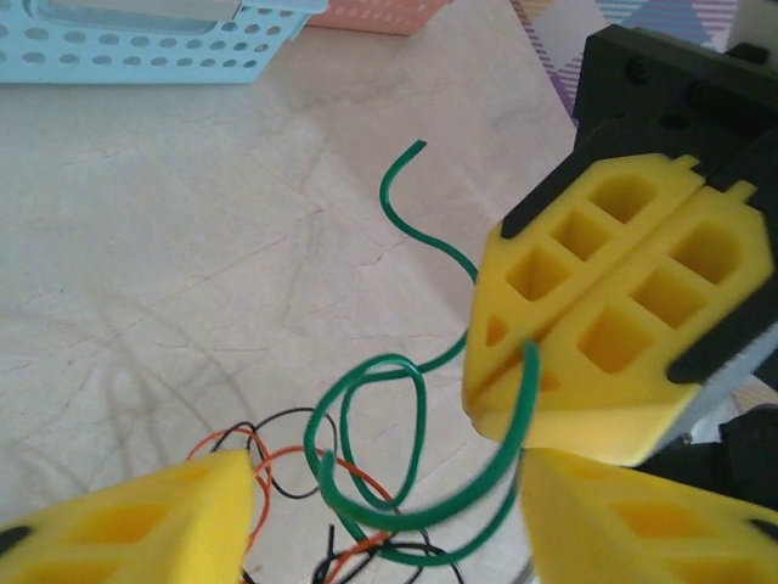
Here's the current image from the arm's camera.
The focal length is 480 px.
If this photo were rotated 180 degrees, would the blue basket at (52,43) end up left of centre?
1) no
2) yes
1
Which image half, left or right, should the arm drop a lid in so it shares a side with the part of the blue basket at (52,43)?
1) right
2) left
2
